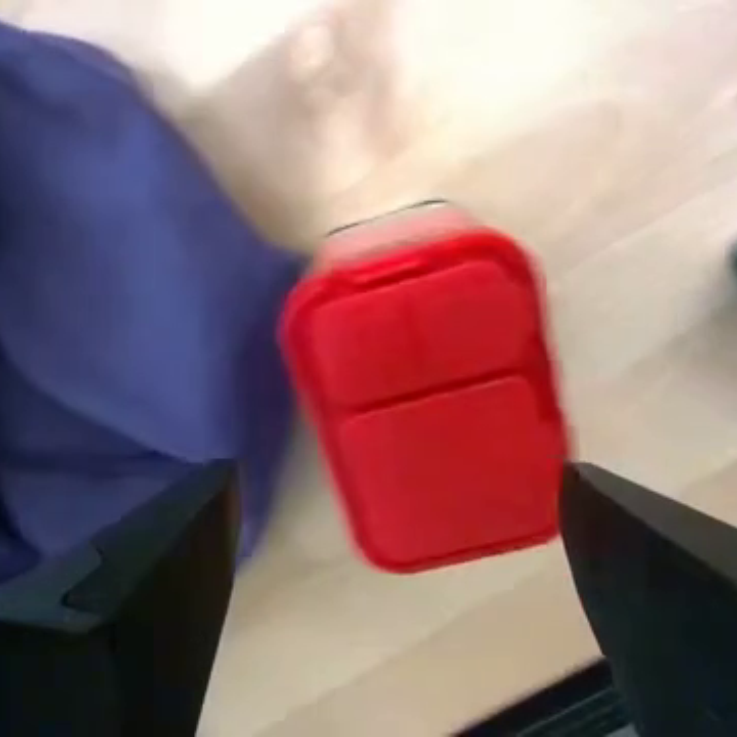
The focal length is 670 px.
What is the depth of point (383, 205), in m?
0.197
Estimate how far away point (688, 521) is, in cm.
8.1
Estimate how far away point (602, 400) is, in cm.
21.4
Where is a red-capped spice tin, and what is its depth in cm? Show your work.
Position in the image: (414, 340)
Edge pixels: (311, 416), (549, 356)
Size in the image = √((549 - 311)² + (416 - 356)²) = 245 px
True size ≈ 5.0 cm
Depth = focal length · true size / size in the image = 670 · 5.0 / 245 = 13.7 cm
